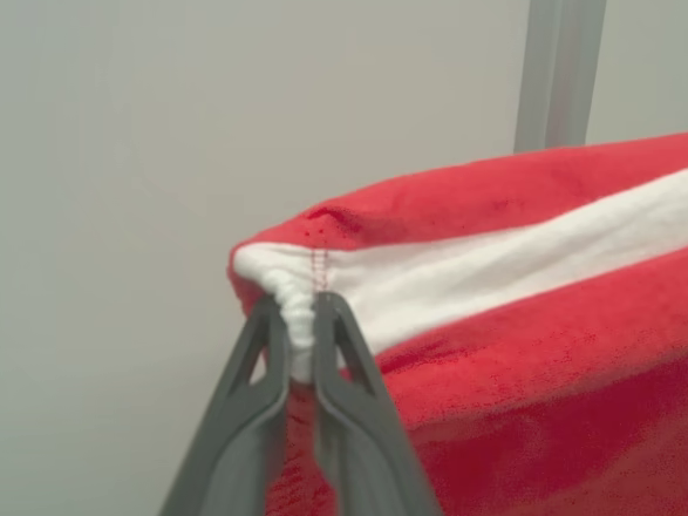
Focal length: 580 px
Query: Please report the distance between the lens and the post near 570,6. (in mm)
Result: 357 millimeters
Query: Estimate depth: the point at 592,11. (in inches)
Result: 14.3 inches
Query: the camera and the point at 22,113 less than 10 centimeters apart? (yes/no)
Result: No
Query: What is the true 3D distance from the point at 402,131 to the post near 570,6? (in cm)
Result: 12.6 centimeters
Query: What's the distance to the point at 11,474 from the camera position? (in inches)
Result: 12.3 inches
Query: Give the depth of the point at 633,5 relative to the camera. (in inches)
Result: 14.8 inches
